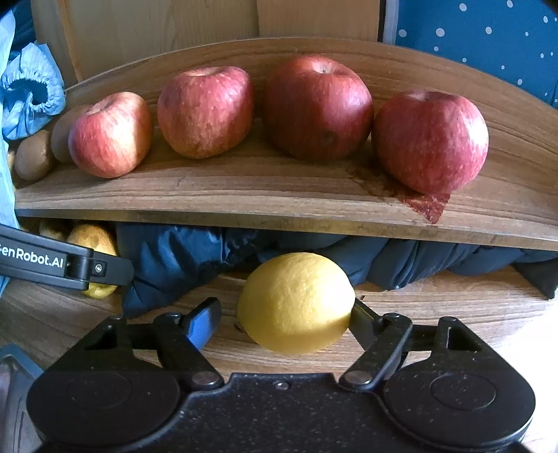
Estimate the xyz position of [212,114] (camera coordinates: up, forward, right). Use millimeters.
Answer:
(67, 125, -37)

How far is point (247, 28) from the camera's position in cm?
14.7

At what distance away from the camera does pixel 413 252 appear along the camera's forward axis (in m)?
0.151

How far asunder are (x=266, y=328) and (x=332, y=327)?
0.100 feet

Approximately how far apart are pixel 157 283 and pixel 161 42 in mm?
201

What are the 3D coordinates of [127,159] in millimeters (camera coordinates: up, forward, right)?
(52, 142, -101)

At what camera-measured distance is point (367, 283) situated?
17.4cm

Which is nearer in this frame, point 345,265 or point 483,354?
point 483,354

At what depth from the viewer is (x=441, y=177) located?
4.29 inches

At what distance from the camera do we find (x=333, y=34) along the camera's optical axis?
0.140m

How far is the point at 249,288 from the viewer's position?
12.3 cm

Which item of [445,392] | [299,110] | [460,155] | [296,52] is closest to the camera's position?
[445,392]

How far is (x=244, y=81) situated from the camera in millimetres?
127

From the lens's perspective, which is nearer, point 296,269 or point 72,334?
point 296,269

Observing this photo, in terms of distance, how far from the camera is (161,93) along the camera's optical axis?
131 mm

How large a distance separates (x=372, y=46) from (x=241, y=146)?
119mm

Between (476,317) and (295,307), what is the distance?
0.147 meters

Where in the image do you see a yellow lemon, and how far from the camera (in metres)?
[296, 303], 0.109 metres
